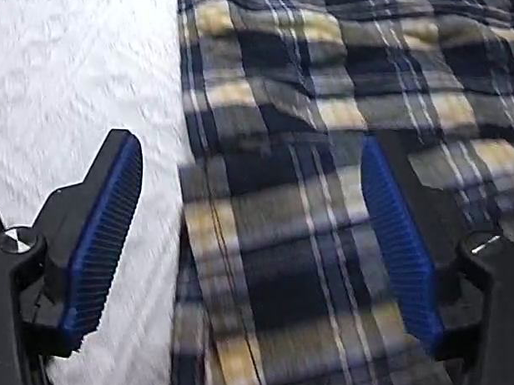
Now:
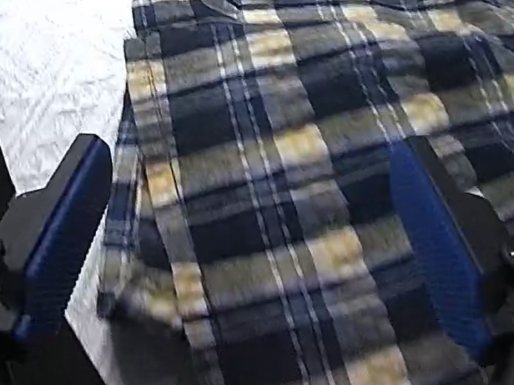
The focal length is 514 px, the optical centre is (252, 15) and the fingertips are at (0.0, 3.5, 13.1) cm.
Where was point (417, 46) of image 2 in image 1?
out of view
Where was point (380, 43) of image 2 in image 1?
[495, 180]
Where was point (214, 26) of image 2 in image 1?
[293, 148]
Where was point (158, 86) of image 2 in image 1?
[227, 237]
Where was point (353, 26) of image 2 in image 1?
[461, 151]
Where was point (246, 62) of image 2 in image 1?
[338, 209]
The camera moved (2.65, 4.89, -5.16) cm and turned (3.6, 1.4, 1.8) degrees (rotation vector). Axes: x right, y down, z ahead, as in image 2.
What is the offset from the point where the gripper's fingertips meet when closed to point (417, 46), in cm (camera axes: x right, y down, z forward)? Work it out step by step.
Match in image 1: out of view, so can't triangulate
Depth ~ 19.7 cm
Right of the camera ~ 6.6 cm
Down from the camera ~ 1.2 cm
Offset = (right, down, depth) - fingertips = (6.6, 1.2, 19.7) - (0.0, 3.5, 13.1) = (6.6, -2.3, 6.6) cm
Between the fingers? no
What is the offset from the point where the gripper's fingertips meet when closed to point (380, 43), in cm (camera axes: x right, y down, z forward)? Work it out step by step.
Match in image 1: (495, 180)
Lens distortion: too large to triangulate
Depth ~ 19.6 cm
Right of the camera = (x - centre x) * depth / focal length = (380 - 252) * 19.6 / 514 = 4.9 cm
Down from the camera = (y - centre y) * depth / focal length = (43 - 15) * 19.6 / 514 = 1.1 cm
Offset = (right, down, depth) - fingertips = (4.9, 1.1, 19.6) - (0.0, 3.5, 13.1) = (4.9, -2.4, 6.5) cm
Between the fingers? no
